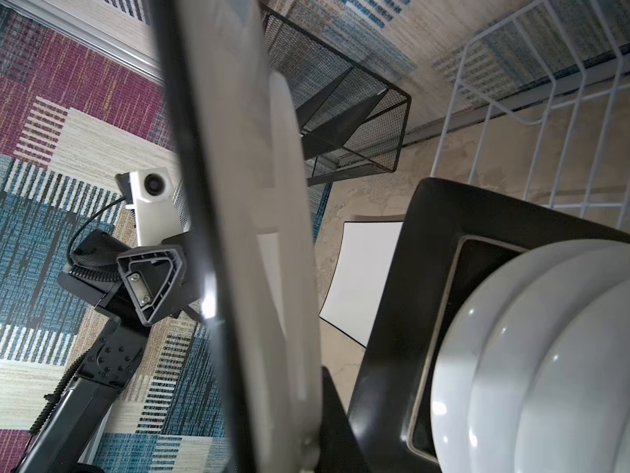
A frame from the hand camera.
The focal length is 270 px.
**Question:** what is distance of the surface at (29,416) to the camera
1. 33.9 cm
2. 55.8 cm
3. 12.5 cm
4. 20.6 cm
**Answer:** 2

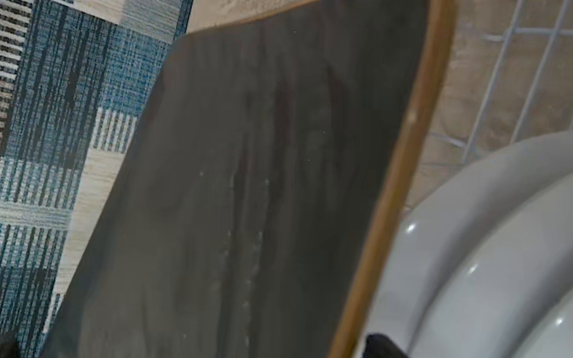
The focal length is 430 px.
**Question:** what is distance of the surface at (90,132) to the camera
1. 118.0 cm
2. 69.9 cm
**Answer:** 2

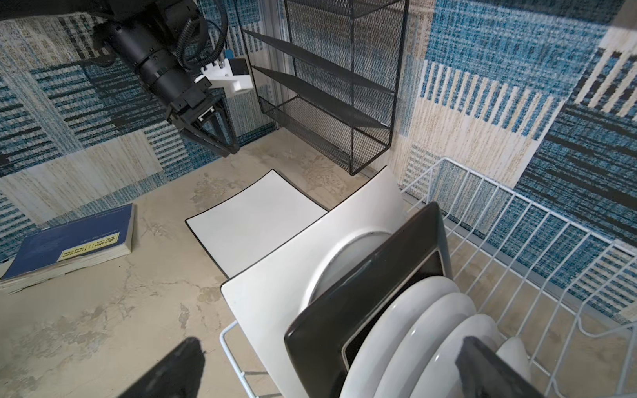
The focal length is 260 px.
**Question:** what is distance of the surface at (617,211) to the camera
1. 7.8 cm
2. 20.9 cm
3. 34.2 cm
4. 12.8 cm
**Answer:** 3

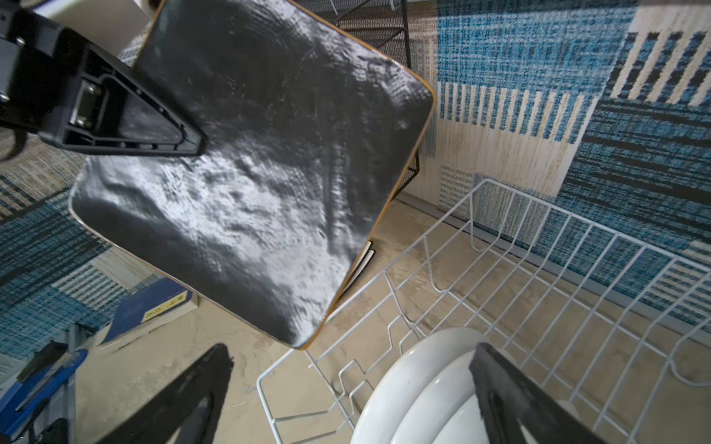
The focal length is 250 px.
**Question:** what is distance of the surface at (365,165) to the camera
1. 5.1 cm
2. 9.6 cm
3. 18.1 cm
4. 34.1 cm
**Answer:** 3

